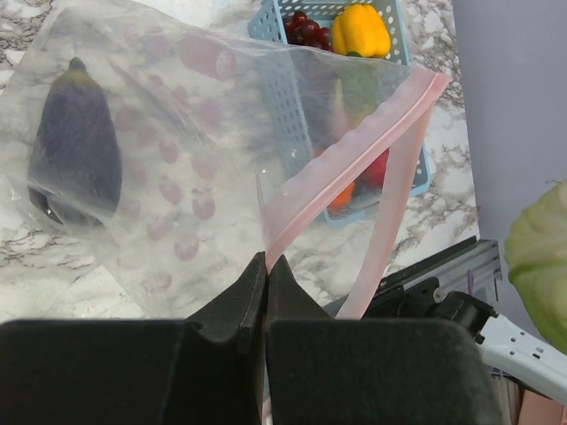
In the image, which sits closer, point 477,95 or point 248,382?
point 248,382

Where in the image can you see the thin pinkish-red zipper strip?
[354, 150]

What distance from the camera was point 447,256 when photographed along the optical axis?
69.6 centimetres

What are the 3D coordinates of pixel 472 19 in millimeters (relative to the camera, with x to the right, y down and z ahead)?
(371, -393, 684)

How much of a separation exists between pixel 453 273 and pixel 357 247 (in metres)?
0.270

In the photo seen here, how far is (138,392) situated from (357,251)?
1.820ft

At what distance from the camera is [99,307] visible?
37.4cm

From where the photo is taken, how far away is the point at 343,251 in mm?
551

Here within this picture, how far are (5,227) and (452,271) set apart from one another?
71.8cm

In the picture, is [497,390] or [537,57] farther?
[497,390]

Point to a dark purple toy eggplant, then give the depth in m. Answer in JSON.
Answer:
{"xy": [75, 142], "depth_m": 0.237}

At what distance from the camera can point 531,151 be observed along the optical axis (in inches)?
26.07

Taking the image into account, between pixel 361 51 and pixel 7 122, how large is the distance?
42.1 centimetres

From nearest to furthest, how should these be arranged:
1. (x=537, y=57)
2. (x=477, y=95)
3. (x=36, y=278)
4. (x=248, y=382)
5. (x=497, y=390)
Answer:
(x=248, y=382), (x=36, y=278), (x=537, y=57), (x=477, y=95), (x=497, y=390)

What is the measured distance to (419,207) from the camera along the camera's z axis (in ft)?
2.117

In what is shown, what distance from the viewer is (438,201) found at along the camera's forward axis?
67.5 cm

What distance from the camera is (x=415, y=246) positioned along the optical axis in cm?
64.4

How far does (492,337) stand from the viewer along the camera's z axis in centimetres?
46.8

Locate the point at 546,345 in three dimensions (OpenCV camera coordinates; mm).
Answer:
(339, 168, 448)
